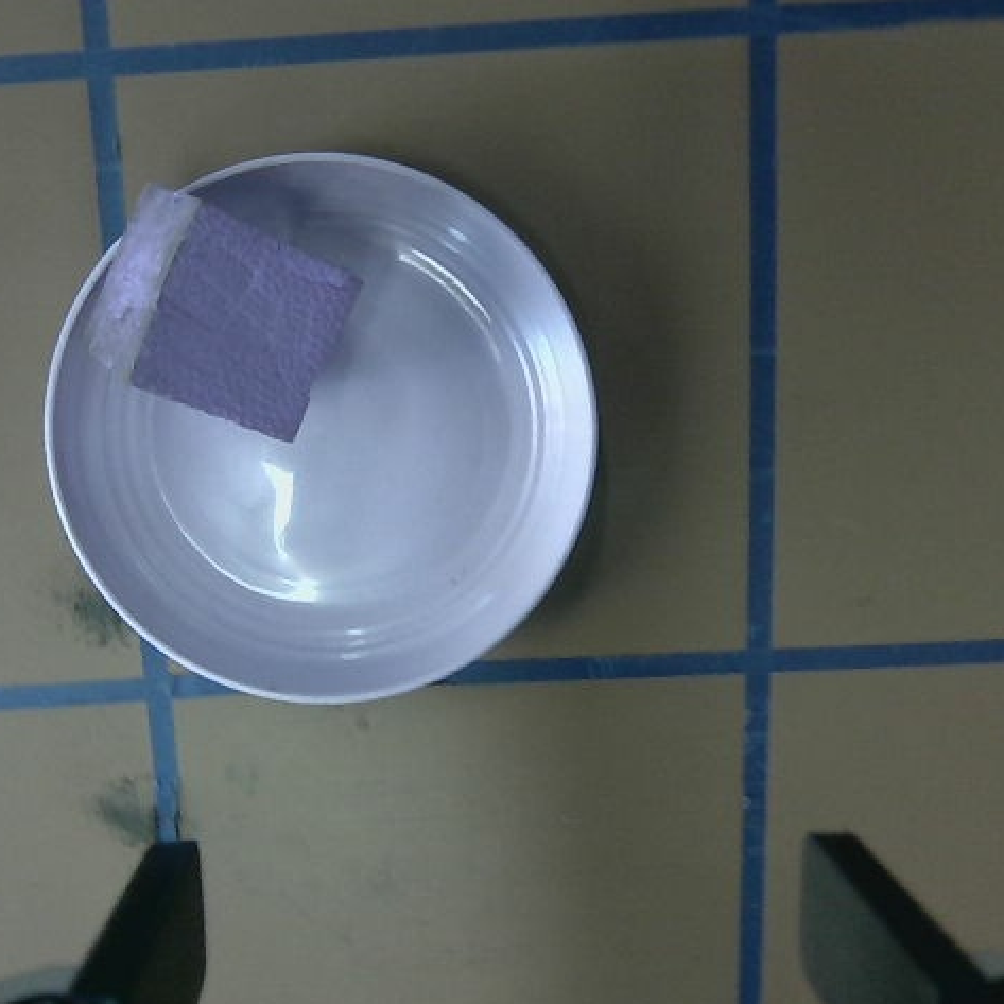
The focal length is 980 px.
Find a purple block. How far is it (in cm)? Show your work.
Location: (249, 319)
Edge pixels: (205, 411), (281, 245)
Size in pixels = √((281 − 205)² + (411 − 245)²) = 183 px
True size ≈ 6.2 cm
Distance = focal length × true size ÷ size in pixels = 980 × 6.2 ÷ 183 = 33.2 cm
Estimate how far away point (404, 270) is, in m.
0.365
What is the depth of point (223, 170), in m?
0.338
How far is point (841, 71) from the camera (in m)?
0.356
